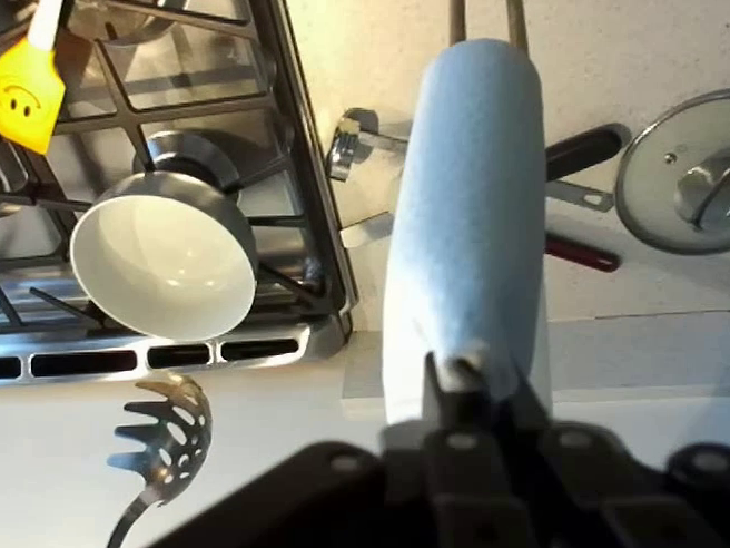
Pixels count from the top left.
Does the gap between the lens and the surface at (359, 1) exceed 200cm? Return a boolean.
false
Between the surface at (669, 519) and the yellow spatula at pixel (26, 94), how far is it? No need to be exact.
around 72cm
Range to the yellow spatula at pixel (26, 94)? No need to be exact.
around 71cm
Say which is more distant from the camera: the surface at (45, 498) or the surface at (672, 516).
the surface at (45, 498)
